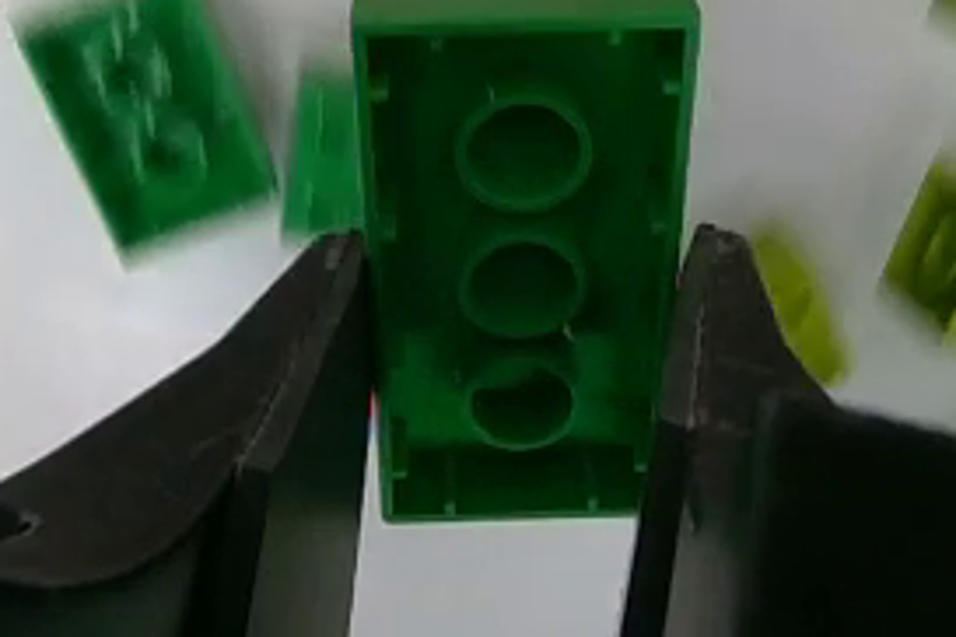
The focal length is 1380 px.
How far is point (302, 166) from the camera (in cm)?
26.4
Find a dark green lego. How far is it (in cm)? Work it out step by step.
Pixel: (527, 232)
Edge pixels: (371, 252), (676, 244)
Span in pixels = √((676 − 371)² + (252 − 244)²) = 305 px
Real span ≈ 3.0 cm
Distance from the camera = focal length × real span / span in pixels = 1380 × 3.0 / 305 = 13.6 cm
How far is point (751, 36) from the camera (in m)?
0.281
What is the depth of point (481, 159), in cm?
13.2
